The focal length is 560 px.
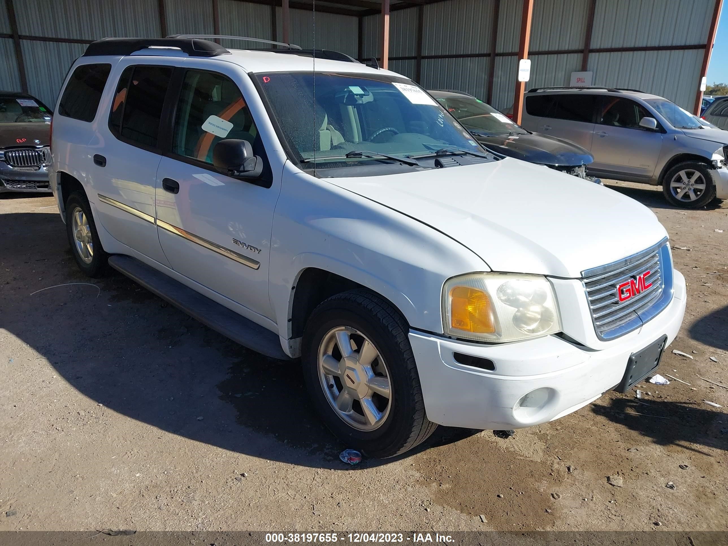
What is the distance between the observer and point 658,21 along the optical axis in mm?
15695

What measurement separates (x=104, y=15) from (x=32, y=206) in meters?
10.9

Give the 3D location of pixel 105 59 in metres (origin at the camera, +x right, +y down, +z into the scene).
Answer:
(-2.14, -1.77, 4.66)

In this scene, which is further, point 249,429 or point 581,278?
point 249,429

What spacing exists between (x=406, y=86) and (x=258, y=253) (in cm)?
181

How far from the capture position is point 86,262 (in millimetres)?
5180

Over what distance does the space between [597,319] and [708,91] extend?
7168cm

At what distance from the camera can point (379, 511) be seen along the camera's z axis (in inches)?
99.3

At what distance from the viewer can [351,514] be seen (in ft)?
8.21

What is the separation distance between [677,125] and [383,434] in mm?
9349

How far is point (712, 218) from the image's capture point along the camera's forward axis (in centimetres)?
864

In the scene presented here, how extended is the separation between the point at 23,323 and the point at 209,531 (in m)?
2.88

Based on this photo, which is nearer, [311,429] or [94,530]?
[94,530]

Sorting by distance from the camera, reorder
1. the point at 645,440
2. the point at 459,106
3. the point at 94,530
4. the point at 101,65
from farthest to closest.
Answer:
the point at 459,106 → the point at 101,65 → the point at 645,440 → the point at 94,530

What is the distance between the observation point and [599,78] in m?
17.2

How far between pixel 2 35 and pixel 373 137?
1616 centimetres

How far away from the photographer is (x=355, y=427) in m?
2.85

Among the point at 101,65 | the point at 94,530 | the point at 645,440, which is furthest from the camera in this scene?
the point at 101,65

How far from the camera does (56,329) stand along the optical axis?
4.26 metres

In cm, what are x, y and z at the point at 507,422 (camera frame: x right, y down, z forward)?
(60, 63, 236)

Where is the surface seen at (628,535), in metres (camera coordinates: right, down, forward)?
(1.13, 1.13, 2.41)

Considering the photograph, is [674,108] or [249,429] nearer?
[249,429]

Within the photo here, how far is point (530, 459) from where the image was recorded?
2.91 meters
